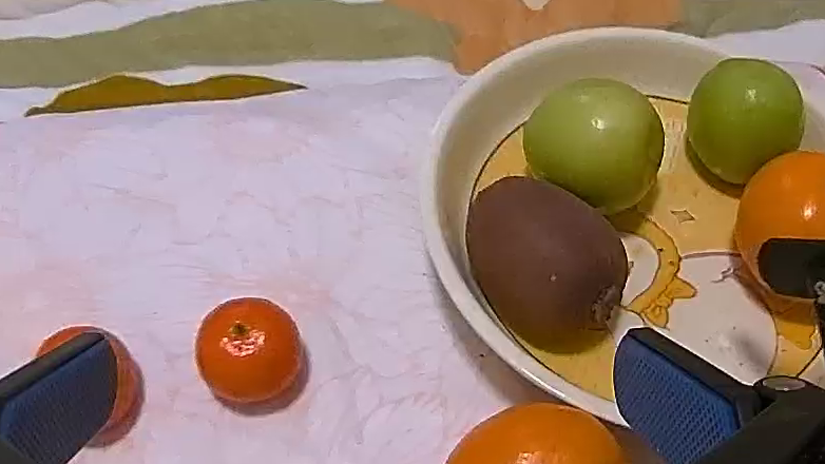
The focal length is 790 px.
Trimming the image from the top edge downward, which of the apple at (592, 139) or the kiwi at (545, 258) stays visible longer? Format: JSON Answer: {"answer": "the kiwi"}
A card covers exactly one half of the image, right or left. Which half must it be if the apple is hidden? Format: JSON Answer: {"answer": "right"}
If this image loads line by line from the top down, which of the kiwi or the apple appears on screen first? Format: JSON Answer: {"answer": "the apple"}
